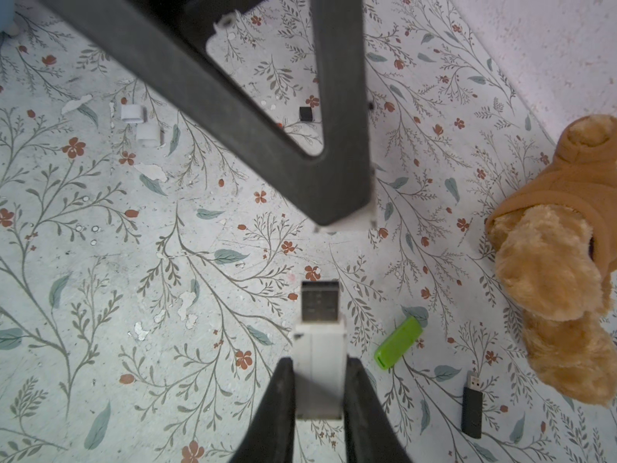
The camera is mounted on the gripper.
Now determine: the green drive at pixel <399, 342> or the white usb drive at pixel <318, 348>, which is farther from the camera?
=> The green drive
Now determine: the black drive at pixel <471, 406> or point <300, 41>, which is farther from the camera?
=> Point <300, 41>
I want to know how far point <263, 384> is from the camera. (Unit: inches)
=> 9.3 in
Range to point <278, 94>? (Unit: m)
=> 0.313 m
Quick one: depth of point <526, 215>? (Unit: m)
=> 0.250 m
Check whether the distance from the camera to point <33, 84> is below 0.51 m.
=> Yes
